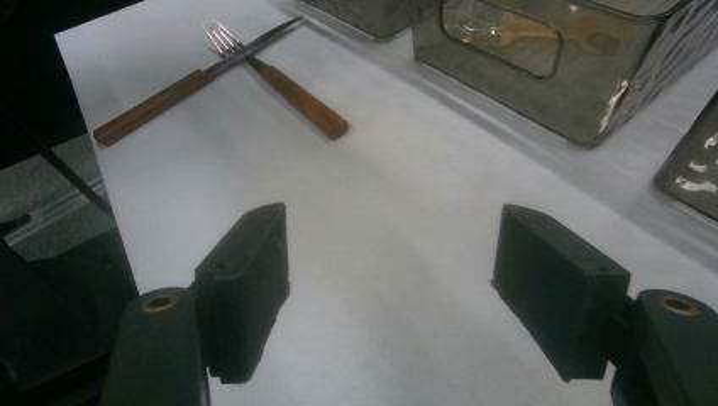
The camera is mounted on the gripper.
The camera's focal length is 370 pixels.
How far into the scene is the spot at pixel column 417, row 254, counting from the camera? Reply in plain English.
0.19 m.
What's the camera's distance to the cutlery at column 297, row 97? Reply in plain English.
I'd estimate 0.27 m.
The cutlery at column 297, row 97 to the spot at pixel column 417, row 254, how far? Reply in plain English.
Estimated: 0.15 m.
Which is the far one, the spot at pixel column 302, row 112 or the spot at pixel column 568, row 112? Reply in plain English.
Probably the spot at pixel column 302, row 112.
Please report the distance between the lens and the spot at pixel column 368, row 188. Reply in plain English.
0.22 m.
